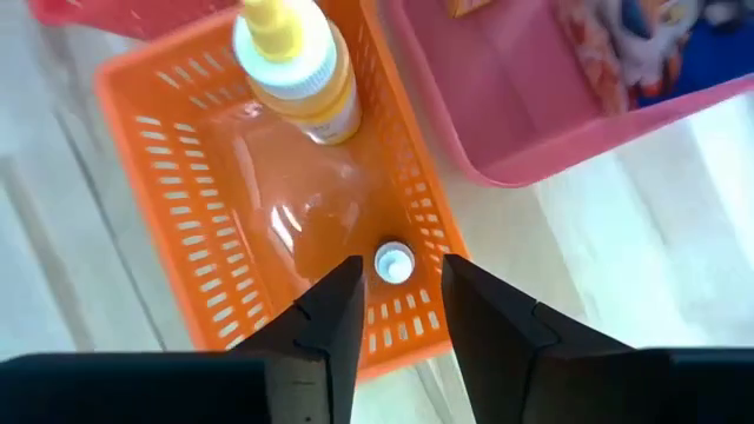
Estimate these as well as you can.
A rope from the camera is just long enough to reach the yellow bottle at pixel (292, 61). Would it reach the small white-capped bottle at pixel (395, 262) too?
no
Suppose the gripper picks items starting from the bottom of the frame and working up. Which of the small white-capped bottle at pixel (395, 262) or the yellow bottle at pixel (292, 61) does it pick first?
the small white-capped bottle
